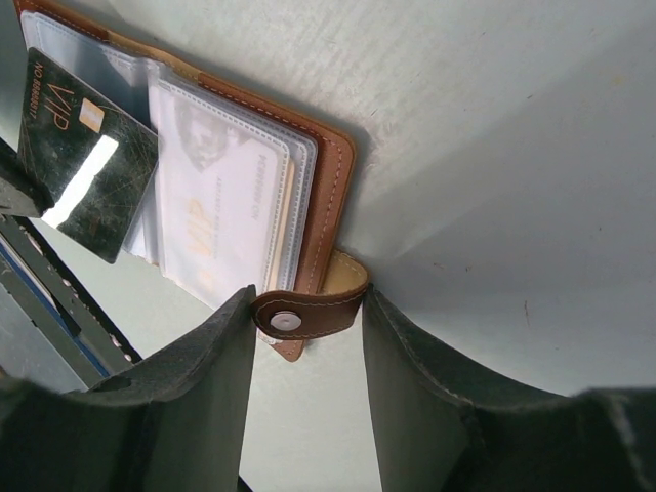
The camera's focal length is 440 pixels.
- in this photo, which way does the card holder near (323, 299) have to slide to end up at the dark card near (87, 149): right or left?
1: left 2: right
- 1
- Suppose the gripper extends 10 centimeters forward. Do the fingertips end up beyond the point level with the dark card near (87, 149)?
1: Yes 2: No
- 1
- Which way does the card holder near (323, 299) have to go in the picture to reach the dark card near (87, 149)? Up or down?
1: up 2: down
- 1
